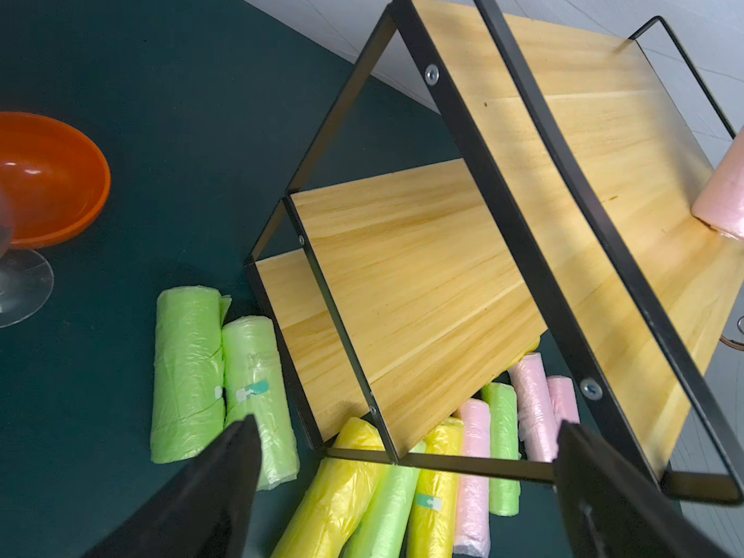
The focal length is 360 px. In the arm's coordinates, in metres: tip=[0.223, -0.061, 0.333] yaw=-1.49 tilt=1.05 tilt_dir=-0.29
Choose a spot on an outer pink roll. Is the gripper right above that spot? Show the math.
Outer pink roll: at (474, 412)
Spot straight below the gripper: (227, 438)
Offset right in the image ≈ 0.279 m
Offset up in the image ≈ 0.027 m
Image right, in the arm's axes = (cos(yaw), sin(yaw)) = (cos(-1.49), sin(-1.49)) = (0.081, -0.997)
Image up, in the arm's axes = (-sin(yaw), cos(yaw)) = (0.997, 0.081)
Move = offset right · image right + offset up · image up = 0.279 · (0.081, -0.997) + 0.027 · (0.997, 0.081) = (0.050, -0.276) m
Goal = tip + move = (0.223, -0.061) + (0.050, -0.276) = (0.273, -0.337) m
Distance to move = √(0.050² + (-0.276)²) = 0.280 m
Lined up (within 0.02 m)? 0.280 ≥ 0.02, so no
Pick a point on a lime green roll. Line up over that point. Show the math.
Lime green roll: at (256, 391)
Spot straight below the gripper: (227, 438)
Offset right in the image ≈ 0.009 m
Offset up in the image ≈ 0.035 m
Image right, in the arm's axes = (cos(yaw), sin(yaw)) = (cos(-1.49), sin(-1.49)) = (0.081, -0.997)
Image up, in the arm's axes = (-sin(yaw), cos(yaw)) = (0.997, 0.081)
Move = offset right · image right + offset up · image up = 0.009 · (0.081, -0.997) + 0.035 · (0.997, 0.081) = (0.036, -0.006) m
Goal = tip + move = (0.223, -0.061) + (0.036, -0.006) = (0.259, -0.067) m
Distance to move = √(0.036² + (-0.006)²) = 0.036 m
Already lined up (within 0.02 m)? 0.036 ≥ 0.02, so no
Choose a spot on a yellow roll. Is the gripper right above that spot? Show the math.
Yellow roll: at (334, 503)
Spot straight below the gripper: (227, 438)
Offset right in the image ≈ 0.093 m
Offset up in the image ≈ -0.050 m
Image right, in the arm's axes = (cos(yaw), sin(yaw)) = (cos(-1.49), sin(-1.49)) = (0.081, -0.997)
Image up, in the arm's axes = (-sin(yaw), cos(yaw)) = (0.997, 0.081)
Move = offset right · image right + offset up · image up = 0.093 · (0.081, -0.997) + (-0.050) · (0.997, 0.081) = (-0.042, -0.097) m
Goal = tip + move = (0.223, -0.061) + (-0.042, -0.097) = (0.181, -0.158) m
Distance to move = √((-0.042)² + (-0.097)²) = 0.106 m
Lined up (within 0.02 m)? 0.106 ≥ 0.02, so no
